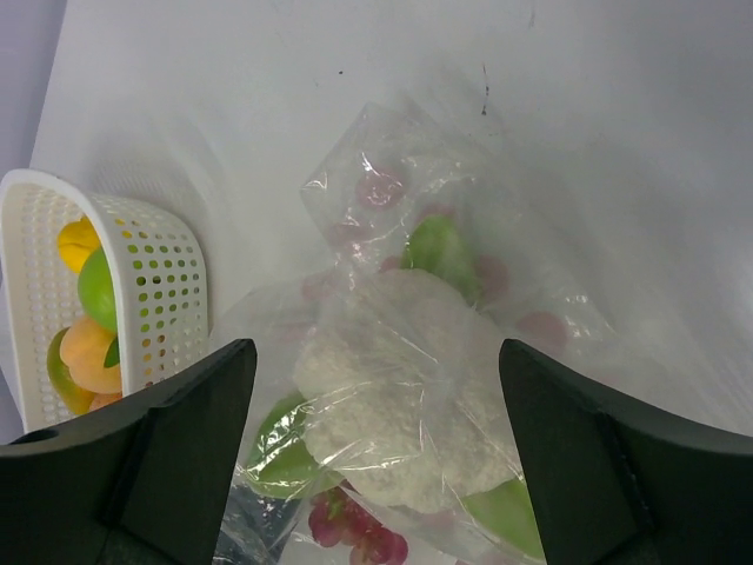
To check whether a tray fits between them, you run a ruler from the green apple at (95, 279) toward the green leaf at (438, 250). Which way in the picture does it point, right or left?
Right
Suppose a hand presses on the camera-view left side of the green apple and shoves it sideways; will the green apple go away from the gripper or toward the gripper?
Toward the gripper
Imagine arms parked at each side of the frame. Which arm, right or left, would need to stretch less to reach the basket at (153, 252)?
Left
